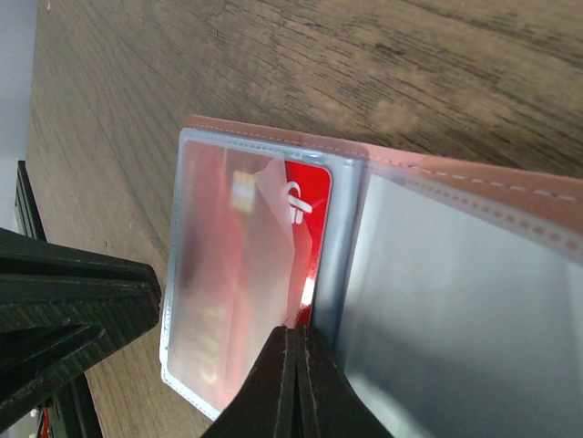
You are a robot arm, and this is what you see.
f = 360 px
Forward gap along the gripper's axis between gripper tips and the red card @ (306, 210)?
0.010 m
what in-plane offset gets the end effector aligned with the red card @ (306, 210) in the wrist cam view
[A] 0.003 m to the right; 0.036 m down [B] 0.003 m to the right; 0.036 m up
B
